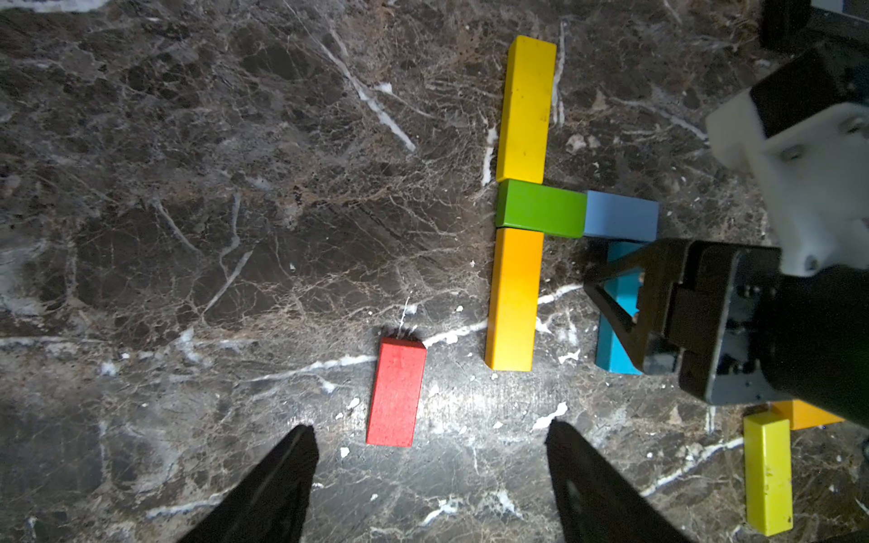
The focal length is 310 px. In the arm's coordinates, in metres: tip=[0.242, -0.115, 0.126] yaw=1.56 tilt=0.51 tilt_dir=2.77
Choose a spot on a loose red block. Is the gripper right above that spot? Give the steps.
Loose red block: pixel (397, 392)
Spot straight below the gripper: (396, 350)
Gap right in the image: about 0.000 m
Gap up in the image: about -0.025 m
Image right, in the arm's axes = (cos(yaw), sin(yaw)) = (cos(1.56), sin(1.56)) = (0.011, 1.000)
Image up, in the arm's axes = (-sin(yaw), cos(yaw)) = (-1.000, 0.011)
Move = gap right * image right + gap up * image up = 0.000 * (0.011, 1.000) + (-0.025) * (-1.000, 0.011) = (0.025, 0.000) m
Target = tip + move = (0.242, -0.115) + (0.025, 0.000) = (0.267, -0.115) m
Length of the move = sqrt(0.025^2 + 0.000^2) = 0.025 m
Lined up (within 0.02 m)? 0.025 >= 0.02, so no
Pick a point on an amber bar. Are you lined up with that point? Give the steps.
Amber bar: pixel (511, 299)
Spot straight below the gripper: (396, 350)
Gap right in the image: about 0.078 m
Gap up in the image: about 0.029 m
Image right, in the arm's axes = (cos(yaw), sin(yaw)) = (cos(1.56), sin(1.56)) = (0.011, 1.000)
Image up, in the arm's axes = (-sin(yaw), cos(yaw)) = (-1.000, 0.011)
Move = gap right * image right + gap up * image up = 0.078 * (0.011, 1.000) + 0.029 * (-1.000, 0.011) = (-0.028, 0.078) m
Target = tip + move = (0.242, -0.115) + (-0.028, 0.078) = (0.214, -0.037) m
Length of the move = sqrt((-0.028)^2 + 0.078^2) = 0.083 m
Lined up (within 0.02 m)? 0.083 >= 0.02, so no
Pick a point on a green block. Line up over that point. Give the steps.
Green block: pixel (540, 209)
Spot straight below the gripper: (396, 350)
Gap right in the image: about 0.098 m
Gap up in the image: about 0.086 m
Image right, in the arm's axes = (cos(yaw), sin(yaw)) = (cos(1.56), sin(1.56)) = (0.011, 1.000)
Image up, in the arm's axes = (-sin(yaw), cos(yaw)) = (-1.000, 0.011)
Move = gap right * image right + gap up * image up = 0.098 * (0.011, 1.000) + 0.086 * (-1.000, 0.011) = (-0.085, 0.099) m
Target = tip + move = (0.242, -0.115) + (-0.085, 0.099) = (0.157, -0.016) m
Length of the move = sqrt((-0.085)^2 + 0.099^2) = 0.130 m
Lined up already (within 0.02 m)? 0.130 >= 0.02, so no
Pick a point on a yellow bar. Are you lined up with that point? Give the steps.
Yellow bar: pixel (525, 107)
Spot straight below the gripper: (396, 350)
Gap right in the image: about 0.087 m
Gap up in the image: about 0.150 m
Image right, in the arm's axes = (cos(yaw), sin(yaw)) = (cos(1.56), sin(1.56)) = (0.011, 1.000)
Image up, in the arm's axes = (-sin(yaw), cos(yaw)) = (-1.000, 0.011)
Move = gap right * image right + gap up * image up = 0.087 * (0.011, 1.000) + 0.150 * (-1.000, 0.011) = (-0.149, 0.089) m
Target = tip + move = (0.242, -0.115) + (-0.149, 0.089) = (0.093, -0.026) m
Length of the move = sqrt((-0.149)^2 + 0.089^2) = 0.174 m
Lined up (within 0.02 m)? 0.174 >= 0.02, so no
